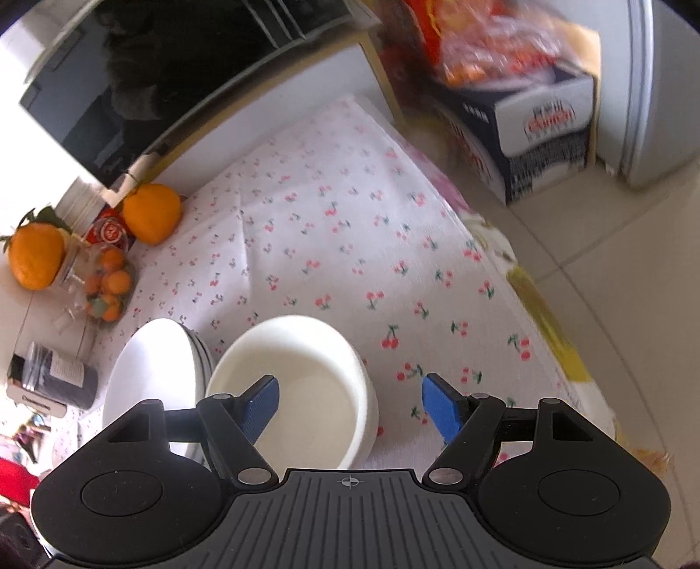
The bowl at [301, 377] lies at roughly 18 centimeters from the camera.
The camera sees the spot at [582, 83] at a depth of 37 centimeters.
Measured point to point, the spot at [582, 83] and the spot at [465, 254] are 51 centimeters apart.
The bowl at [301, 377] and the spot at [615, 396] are 50 centimeters apart.
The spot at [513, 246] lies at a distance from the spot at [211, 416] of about 60 centimeters.
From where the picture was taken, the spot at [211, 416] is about 8 centimeters away.
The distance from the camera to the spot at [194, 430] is 7 centimeters.
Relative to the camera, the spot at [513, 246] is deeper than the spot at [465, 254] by 33 centimeters.
